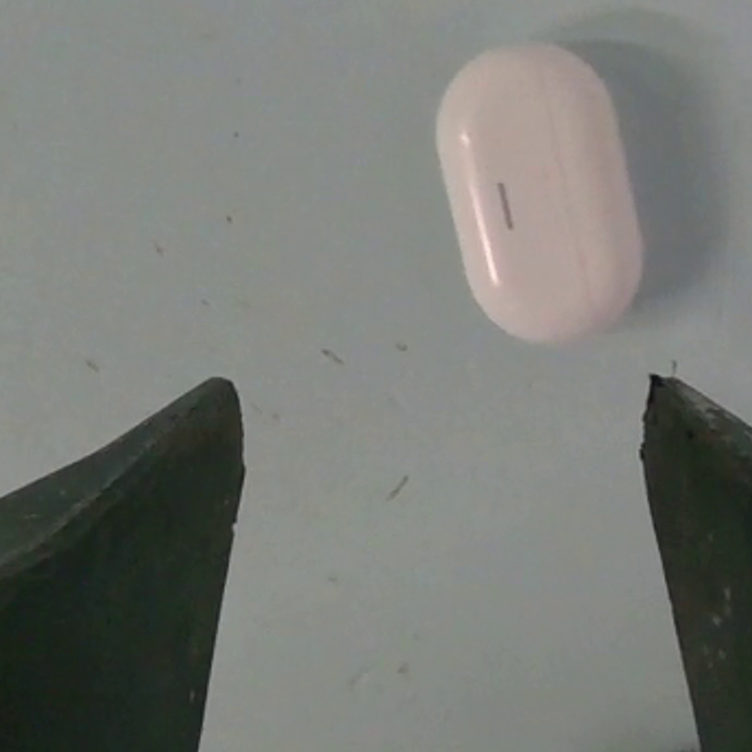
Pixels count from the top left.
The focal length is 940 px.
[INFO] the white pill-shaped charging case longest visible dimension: 6.5 cm
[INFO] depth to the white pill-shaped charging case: 20.4 cm
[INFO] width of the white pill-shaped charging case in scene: 3.9 cm
